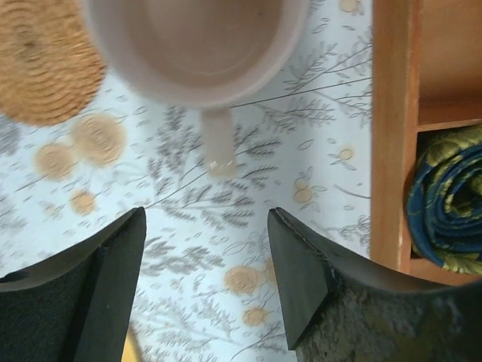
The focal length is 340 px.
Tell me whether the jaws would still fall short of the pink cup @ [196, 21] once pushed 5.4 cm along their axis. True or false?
True
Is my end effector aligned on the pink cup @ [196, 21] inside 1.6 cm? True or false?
False
